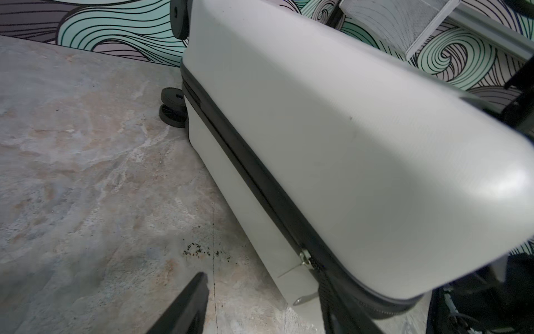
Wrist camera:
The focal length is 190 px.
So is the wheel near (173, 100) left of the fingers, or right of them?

left

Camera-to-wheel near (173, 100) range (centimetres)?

31.4 cm

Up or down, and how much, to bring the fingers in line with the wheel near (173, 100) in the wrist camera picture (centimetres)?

4.3 cm up

